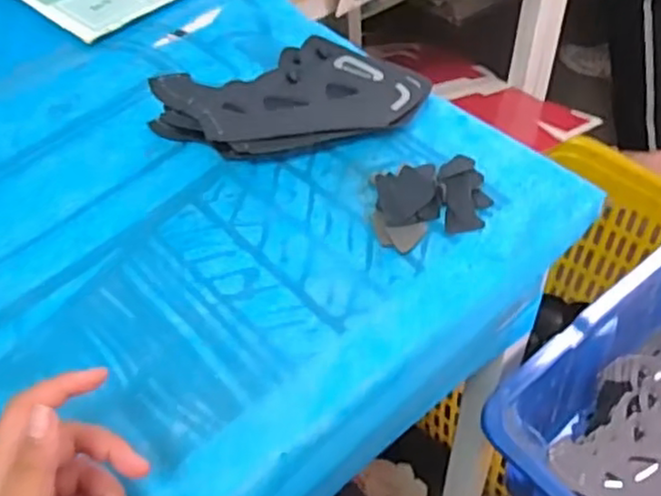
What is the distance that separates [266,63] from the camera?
687 mm

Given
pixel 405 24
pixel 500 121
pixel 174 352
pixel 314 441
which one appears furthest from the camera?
pixel 405 24

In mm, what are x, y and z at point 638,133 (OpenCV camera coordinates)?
(669, -248, 1500)

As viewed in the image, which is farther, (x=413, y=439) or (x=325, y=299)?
(x=413, y=439)

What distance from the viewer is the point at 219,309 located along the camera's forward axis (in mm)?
473

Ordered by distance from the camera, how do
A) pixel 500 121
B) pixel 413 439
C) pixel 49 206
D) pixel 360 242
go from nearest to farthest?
pixel 360 242 < pixel 49 206 < pixel 413 439 < pixel 500 121

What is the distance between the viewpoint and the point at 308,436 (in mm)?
403

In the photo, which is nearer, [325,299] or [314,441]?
[314,441]

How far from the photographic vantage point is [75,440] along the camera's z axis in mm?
350

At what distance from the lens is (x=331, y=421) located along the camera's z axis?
0.411 meters

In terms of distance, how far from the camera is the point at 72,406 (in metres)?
0.418

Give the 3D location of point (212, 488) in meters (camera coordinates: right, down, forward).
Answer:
(-0.066, 0.135, 0.387)

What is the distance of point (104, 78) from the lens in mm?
688

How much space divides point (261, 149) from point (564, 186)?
0.238 m

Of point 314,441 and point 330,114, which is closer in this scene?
point 314,441

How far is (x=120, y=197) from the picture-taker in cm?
56.1

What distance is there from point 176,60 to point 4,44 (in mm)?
200

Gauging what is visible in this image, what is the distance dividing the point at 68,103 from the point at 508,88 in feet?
3.044

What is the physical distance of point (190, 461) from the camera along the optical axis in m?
0.398

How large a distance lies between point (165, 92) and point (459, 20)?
188.0 centimetres

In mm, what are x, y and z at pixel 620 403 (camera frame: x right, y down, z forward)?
(299, 160, 704)

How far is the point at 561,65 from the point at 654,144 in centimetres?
64.3

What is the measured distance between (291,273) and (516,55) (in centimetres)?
96.7
